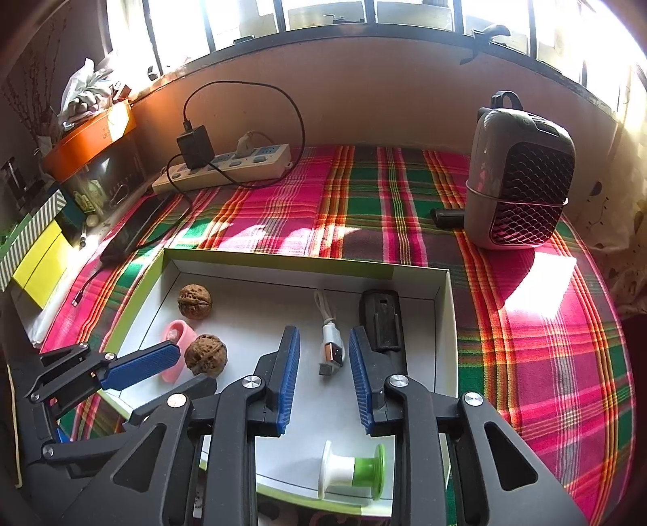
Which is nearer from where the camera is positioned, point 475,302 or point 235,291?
point 475,302

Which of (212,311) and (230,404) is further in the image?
(212,311)

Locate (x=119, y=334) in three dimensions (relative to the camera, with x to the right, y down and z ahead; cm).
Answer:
(-16.6, 5.1, 14.9)

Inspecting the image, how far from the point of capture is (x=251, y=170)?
1.057 feet

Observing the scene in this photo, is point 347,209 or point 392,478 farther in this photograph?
point 347,209

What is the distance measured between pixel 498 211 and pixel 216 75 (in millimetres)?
474

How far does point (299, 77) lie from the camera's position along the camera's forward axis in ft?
1.016

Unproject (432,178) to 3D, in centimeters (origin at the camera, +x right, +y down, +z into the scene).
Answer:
(14.9, -12.5, 29.5)

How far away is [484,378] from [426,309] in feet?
0.222

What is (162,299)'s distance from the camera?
0.661ft

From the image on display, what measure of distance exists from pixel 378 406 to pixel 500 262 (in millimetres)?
200

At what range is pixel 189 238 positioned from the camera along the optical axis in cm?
26.2

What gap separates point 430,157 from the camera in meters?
0.340

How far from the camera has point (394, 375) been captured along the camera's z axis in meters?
0.080

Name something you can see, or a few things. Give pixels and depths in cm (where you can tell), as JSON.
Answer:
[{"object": "dark grille", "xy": [522, 178], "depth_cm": 13.5}, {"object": "white USB cable plug", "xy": [333, 349]}, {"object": "cream power strip", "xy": [227, 168], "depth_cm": 32.9}]

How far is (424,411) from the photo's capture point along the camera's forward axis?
0.061m

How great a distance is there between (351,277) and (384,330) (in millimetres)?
47

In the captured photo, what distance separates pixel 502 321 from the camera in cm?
15.4
